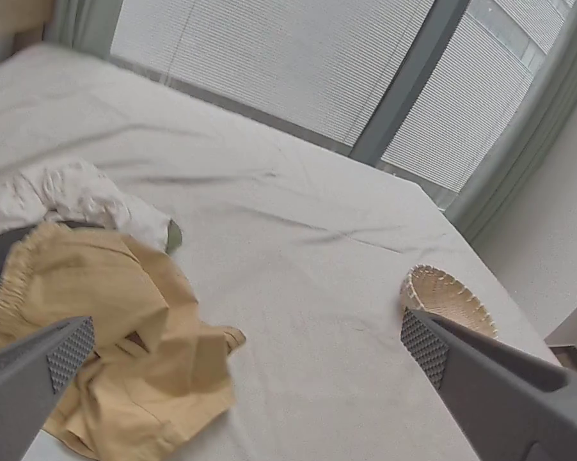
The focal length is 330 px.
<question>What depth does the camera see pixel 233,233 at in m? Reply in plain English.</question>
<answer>From the viewpoint of this photo, pixel 233,233 is 0.710 meters away.</answer>
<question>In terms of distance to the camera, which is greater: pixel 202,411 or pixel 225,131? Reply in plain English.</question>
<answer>Of pixel 202,411 and pixel 225,131, the more remote from the camera is pixel 225,131.</answer>
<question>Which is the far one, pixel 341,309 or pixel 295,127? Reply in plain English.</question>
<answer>Depth comparison of pixel 341,309 and pixel 295,127: the farther is pixel 295,127.</answer>
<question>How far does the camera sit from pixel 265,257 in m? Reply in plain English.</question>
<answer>The distance between the camera and pixel 265,257 comes out to 0.703 meters.</answer>
